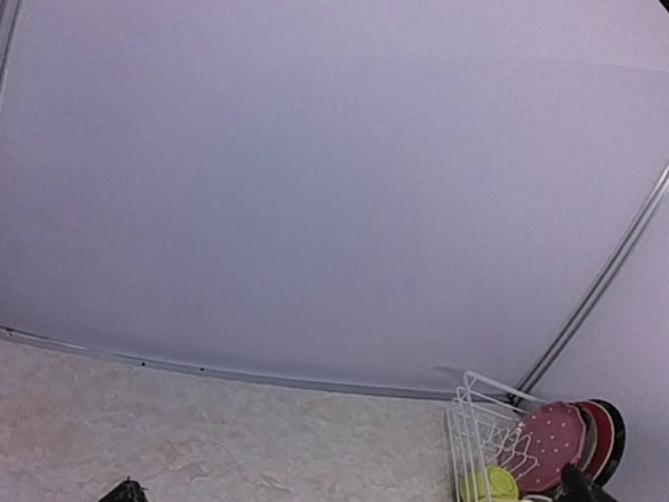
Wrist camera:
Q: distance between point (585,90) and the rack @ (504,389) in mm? Around 715 mm.
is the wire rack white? Yes, it's white
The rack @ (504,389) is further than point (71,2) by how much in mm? Around 631 mm, I think.
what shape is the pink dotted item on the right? Round, like a disc
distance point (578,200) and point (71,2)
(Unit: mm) Looks like 883 mm.
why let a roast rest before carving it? Resting helps the meat hold on to its juices so less runs out when it's cut.
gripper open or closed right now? The gripper is open, with its two dark tips far apart at the bottom edge.
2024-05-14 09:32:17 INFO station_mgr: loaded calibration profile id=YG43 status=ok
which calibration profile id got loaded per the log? The calibration profile loaded was YG43.
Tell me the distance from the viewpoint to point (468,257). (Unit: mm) Approximately 815 mm.
